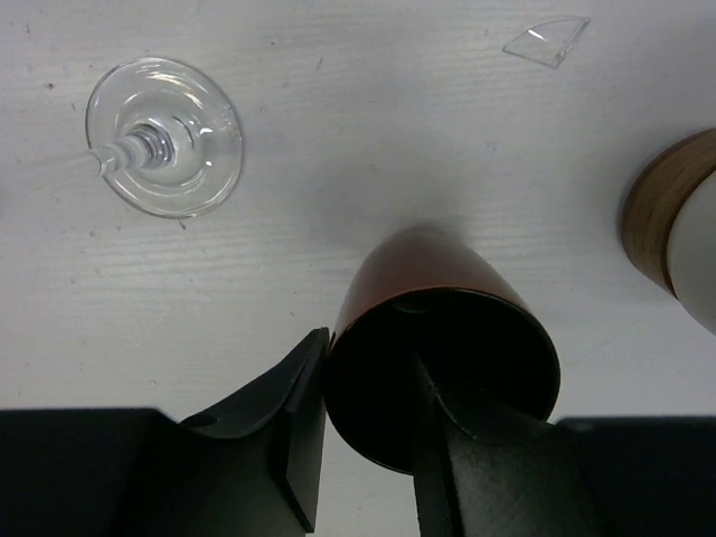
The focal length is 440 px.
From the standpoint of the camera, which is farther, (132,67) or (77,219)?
(77,219)

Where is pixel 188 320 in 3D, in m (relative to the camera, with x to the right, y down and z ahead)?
(-0.088, 0.022, 0.218)

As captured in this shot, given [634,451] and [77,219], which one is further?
[77,219]

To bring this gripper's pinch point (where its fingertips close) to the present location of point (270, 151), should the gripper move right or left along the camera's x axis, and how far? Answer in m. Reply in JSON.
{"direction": "left", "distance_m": 0.039}

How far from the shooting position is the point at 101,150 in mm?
178

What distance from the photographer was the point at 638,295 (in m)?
0.20

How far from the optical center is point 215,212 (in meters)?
0.19

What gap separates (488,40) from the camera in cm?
16.3

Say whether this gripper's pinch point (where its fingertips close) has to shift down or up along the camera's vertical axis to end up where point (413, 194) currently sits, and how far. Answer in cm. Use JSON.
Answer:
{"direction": "up", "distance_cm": 5.2}

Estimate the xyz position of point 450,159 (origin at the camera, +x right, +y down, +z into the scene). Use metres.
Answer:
(0.034, -0.048, 0.181)

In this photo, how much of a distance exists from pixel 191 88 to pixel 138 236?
0.236ft

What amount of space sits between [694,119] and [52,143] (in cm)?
26.3

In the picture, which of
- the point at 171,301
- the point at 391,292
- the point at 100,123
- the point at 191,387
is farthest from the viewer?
the point at 191,387

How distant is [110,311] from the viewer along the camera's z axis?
0.22 m

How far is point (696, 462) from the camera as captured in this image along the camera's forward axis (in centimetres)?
3.1

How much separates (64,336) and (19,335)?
0.02 m

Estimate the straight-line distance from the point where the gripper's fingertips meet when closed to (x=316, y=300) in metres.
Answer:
0.07

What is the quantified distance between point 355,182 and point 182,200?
7.5 cm

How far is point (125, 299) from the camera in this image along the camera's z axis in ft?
0.70

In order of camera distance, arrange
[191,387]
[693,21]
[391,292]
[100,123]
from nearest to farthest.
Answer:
[391,292], [693,21], [100,123], [191,387]

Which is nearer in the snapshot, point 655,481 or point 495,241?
point 655,481

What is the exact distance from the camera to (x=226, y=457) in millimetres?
48

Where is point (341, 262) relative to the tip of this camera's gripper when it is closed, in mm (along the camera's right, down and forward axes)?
(-10, -24, 52)

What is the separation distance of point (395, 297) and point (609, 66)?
0.13 m

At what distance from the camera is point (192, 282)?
8.22 inches

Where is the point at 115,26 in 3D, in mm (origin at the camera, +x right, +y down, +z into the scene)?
(-95, -95, 165)

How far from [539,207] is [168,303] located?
7.02 inches
